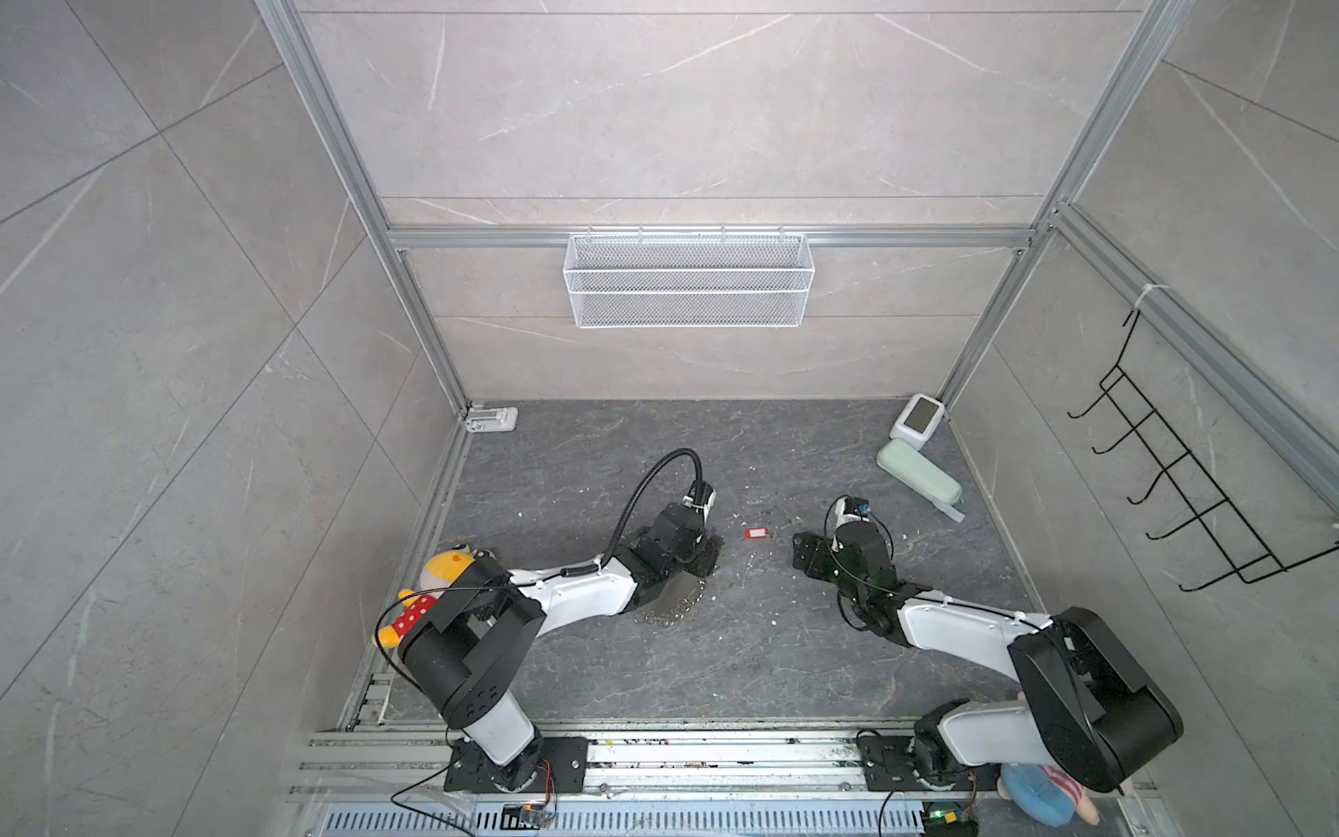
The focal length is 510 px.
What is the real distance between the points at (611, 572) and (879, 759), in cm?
50.3
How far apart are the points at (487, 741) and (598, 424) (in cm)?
72.9
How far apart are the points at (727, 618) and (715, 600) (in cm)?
3.7
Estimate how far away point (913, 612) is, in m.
0.63
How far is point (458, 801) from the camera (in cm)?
71.8
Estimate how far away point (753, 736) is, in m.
0.78
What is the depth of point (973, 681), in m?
0.83
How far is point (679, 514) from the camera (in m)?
0.71
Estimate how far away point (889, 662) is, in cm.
84.9
